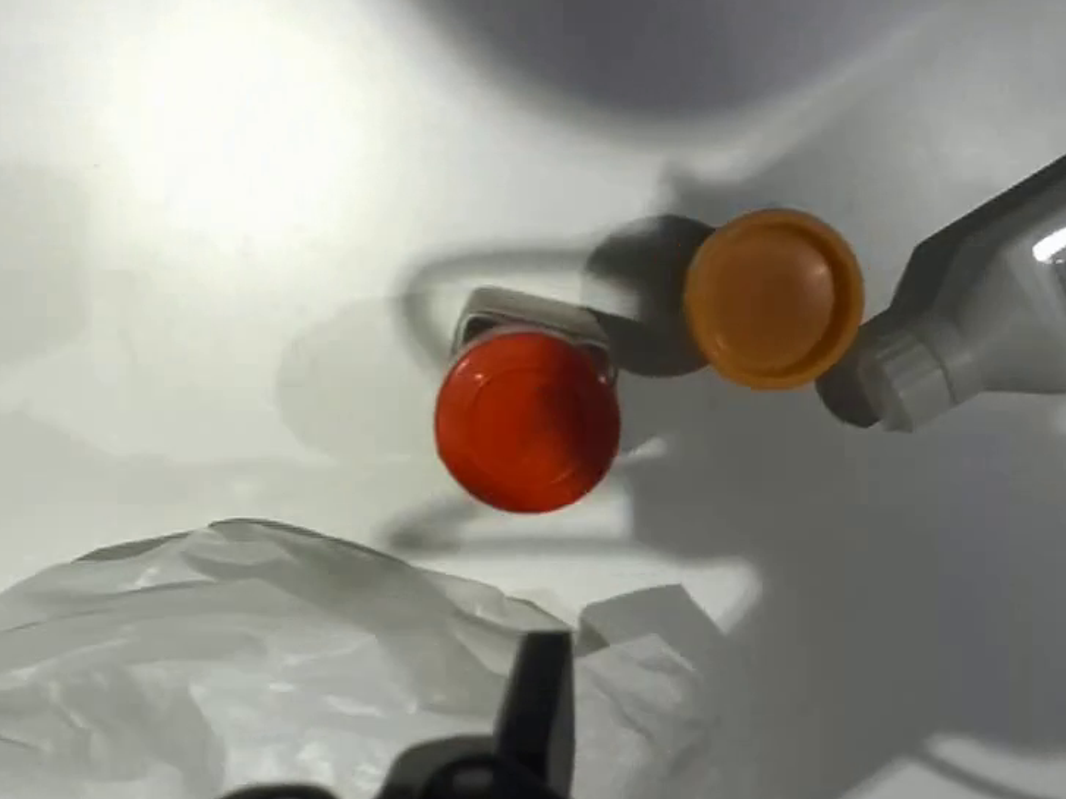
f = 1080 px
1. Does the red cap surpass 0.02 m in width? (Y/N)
Y.
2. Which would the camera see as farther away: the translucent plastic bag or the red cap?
The translucent plastic bag sits farther back.
